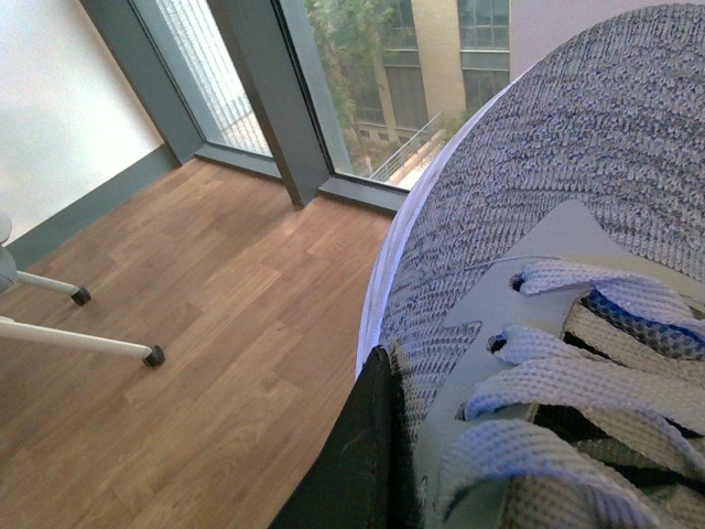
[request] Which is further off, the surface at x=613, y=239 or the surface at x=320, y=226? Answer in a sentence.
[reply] That's the surface at x=320, y=226.
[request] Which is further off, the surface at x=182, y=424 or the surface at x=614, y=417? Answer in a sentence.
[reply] That's the surface at x=182, y=424.
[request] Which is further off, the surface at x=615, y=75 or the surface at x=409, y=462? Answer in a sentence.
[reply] That's the surface at x=615, y=75.
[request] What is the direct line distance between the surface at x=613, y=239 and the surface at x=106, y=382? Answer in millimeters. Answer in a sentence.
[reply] It's about 1189 mm.
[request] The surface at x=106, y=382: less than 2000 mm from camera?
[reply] yep
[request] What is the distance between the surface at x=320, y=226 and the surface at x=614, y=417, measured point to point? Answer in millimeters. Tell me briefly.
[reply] Just about 1263 mm.
